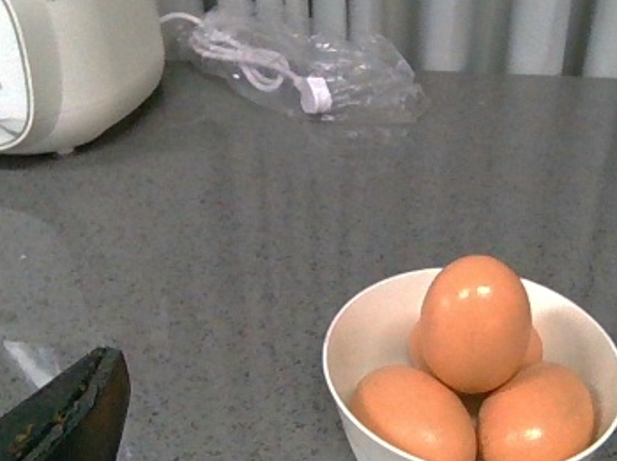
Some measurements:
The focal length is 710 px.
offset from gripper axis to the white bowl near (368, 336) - 0.002 m right, then 0.133 m down.
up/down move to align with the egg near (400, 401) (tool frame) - 0.124 m down.
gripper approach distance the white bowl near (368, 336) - 0.170 m.
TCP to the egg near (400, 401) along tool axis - 0.120 m.
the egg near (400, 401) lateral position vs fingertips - 0.013 m right.
